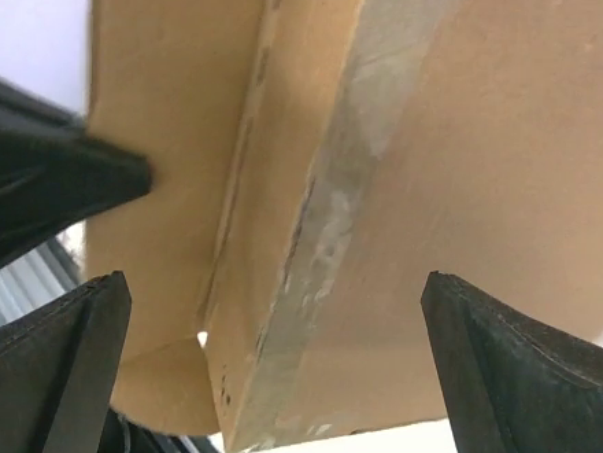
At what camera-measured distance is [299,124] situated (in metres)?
0.149

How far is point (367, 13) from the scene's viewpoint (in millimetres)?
118

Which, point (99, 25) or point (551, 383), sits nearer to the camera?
point (551, 383)

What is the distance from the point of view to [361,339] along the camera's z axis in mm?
200

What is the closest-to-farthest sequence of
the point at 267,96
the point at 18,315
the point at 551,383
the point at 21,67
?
the point at 551,383 → the point at 267,96 → the point at 21,67 → the point at 18,315

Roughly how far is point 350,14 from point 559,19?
0.190ft

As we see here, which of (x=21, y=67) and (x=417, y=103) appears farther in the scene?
(x=21, y=67)

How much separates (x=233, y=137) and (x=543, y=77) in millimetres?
102

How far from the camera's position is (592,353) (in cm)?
8.7

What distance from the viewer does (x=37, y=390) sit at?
3.95 inches

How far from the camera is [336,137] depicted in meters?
0.137

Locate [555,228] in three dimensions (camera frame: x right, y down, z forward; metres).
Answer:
(0.091, 0.001, 0.193)

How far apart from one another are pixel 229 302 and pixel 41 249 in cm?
48.0

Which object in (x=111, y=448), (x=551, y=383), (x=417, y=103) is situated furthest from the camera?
(x=111, y=448)

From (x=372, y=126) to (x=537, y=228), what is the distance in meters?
0.087

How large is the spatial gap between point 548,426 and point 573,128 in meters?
0.112

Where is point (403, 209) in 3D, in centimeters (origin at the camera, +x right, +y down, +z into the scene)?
(3.0, -0.5, 16.1)

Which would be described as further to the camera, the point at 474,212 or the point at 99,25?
the point at 474,212

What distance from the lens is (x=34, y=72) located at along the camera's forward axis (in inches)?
21.52

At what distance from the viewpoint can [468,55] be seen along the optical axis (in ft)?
0.436

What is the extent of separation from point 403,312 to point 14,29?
50.0 cm

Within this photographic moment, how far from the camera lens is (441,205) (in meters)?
0.165

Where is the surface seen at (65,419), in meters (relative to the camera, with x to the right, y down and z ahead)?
(-0.049, 0.040, 0.111)
